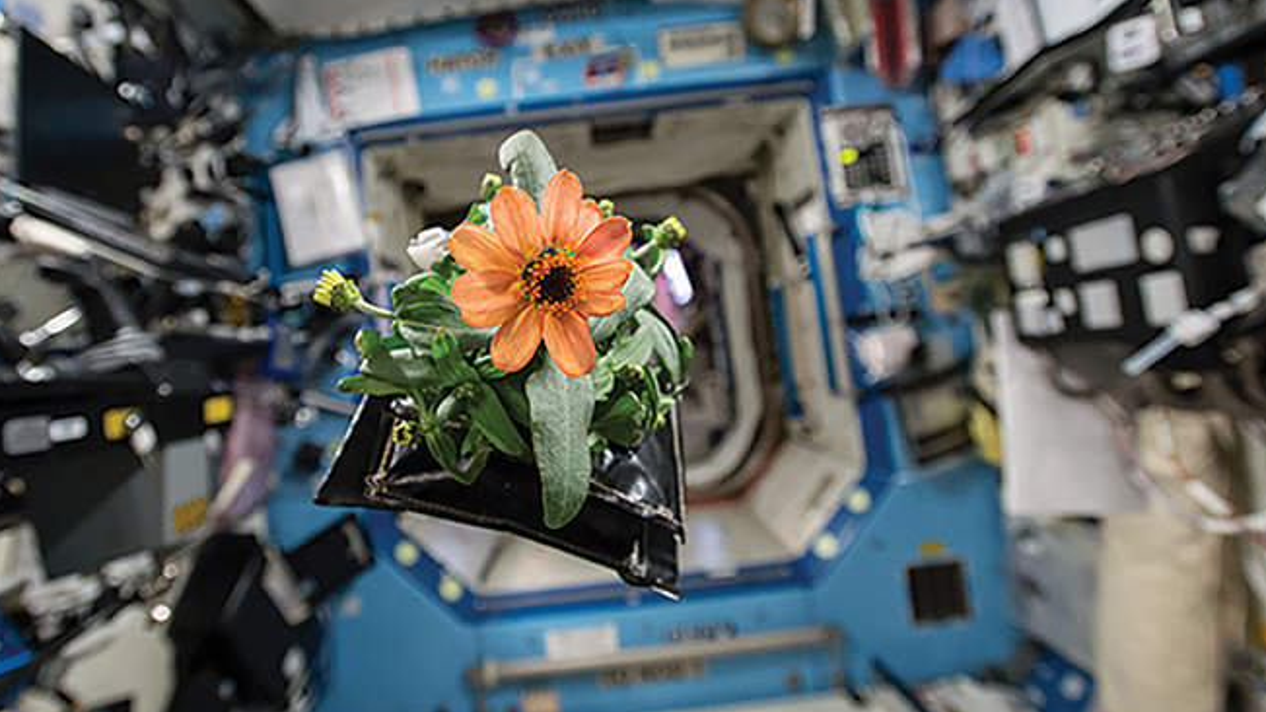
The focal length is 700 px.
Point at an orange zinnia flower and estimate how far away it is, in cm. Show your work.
Location: (541, 273)
Edges: (510, 370), (572, 174)
Apparent size = √((572 − 510)² + (370 − 174)²) = 206 px
Actual size ≈ 6.3 cm
Distance = focal length × actual size / apparent size = 700 × 6.3 / 206 = 21.4 cm
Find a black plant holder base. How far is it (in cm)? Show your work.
Location: (514, 495)
Edges: (331, 463), (681, 522)
Apparent size = √((681 − 331)² + (522 − 463)²) = 355 px
Actual size ≈ 12.6 cm
Distance = focal length × actual size / apparent size = 700 × 12.6 / 355 = 24.8 cm
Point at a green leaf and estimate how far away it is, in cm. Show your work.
Location: (561, 438)
Edges: (545, 351), (566, 524)
Apparent size = √((566 − 545)² + (524 − 351)²) = 174 px
Actual size ≈ 5.5 cm
Distance = focal length × actual size / apparent size = 700 × 5.5 / 174 = 22.1 cm
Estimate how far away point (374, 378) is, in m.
0.236
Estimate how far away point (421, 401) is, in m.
0.234
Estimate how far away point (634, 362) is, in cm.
23.8
